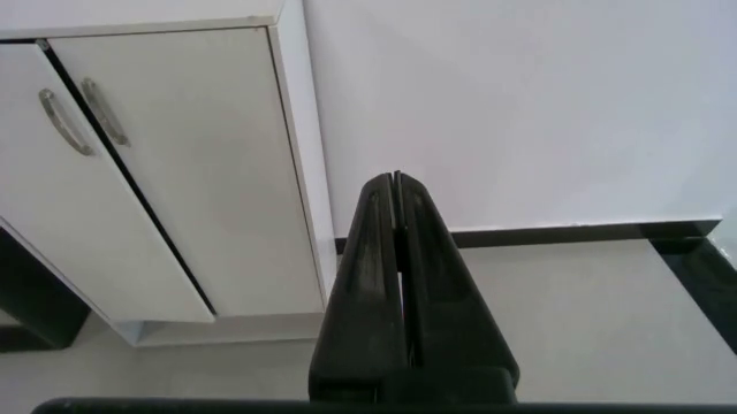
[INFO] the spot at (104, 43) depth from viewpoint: 19.7 in
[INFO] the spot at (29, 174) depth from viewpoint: 25.9 in
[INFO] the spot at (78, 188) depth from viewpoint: 26.9 in
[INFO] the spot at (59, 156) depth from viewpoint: 24.8 in
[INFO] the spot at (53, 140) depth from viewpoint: 23.8 in
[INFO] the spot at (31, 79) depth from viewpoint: 20.7 in
